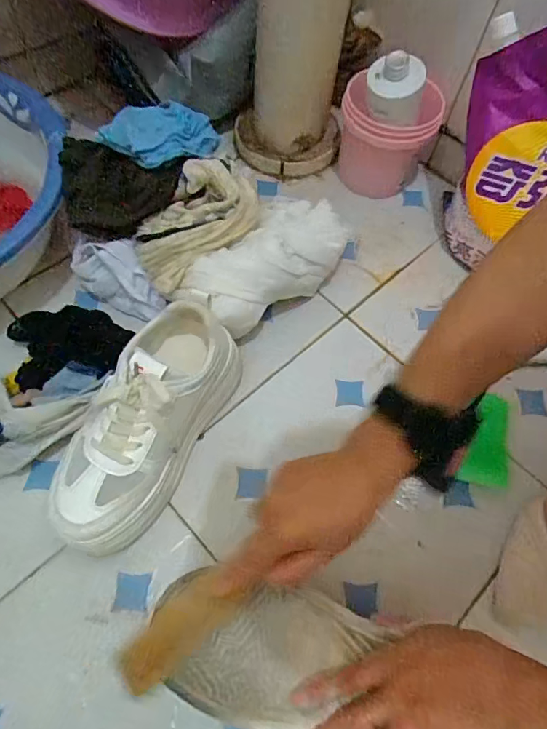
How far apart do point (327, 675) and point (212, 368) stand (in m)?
0.257

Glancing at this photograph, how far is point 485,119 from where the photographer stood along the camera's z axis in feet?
1.724

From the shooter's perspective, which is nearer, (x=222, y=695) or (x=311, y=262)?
(x=222, y=695)

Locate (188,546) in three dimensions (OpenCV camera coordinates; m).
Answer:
(-0.082, 0.174, 0.454)

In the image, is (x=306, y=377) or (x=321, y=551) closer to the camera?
(x=321, y=551)

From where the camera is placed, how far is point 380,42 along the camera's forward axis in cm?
66.7

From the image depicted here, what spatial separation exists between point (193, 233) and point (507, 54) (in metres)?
0.362

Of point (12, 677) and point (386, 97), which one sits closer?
point (12, 677)

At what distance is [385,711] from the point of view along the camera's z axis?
321 millimetres

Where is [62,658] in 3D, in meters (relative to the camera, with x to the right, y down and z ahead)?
(-0.181, 0.252, 0.406)

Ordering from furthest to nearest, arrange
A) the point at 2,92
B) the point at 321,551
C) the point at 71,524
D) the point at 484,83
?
the point at 2,92 → the point at 484,83 → the point at 71,524 → the point at 321,551

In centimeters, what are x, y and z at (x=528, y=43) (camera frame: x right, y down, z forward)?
(24.3, -30.6, 45.1)

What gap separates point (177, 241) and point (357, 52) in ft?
1.415

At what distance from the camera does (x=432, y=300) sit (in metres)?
0.597

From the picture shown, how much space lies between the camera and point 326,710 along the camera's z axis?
33.5 centimetres

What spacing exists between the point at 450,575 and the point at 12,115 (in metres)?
0.716

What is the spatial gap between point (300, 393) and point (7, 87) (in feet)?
1.668

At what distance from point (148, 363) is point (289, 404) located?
181 millimetres

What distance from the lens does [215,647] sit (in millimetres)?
361

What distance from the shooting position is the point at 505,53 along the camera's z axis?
18.54 inches

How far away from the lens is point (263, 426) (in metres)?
0.516

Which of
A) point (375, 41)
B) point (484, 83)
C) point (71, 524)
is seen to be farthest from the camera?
point (375, 41)

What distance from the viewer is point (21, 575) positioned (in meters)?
0.436
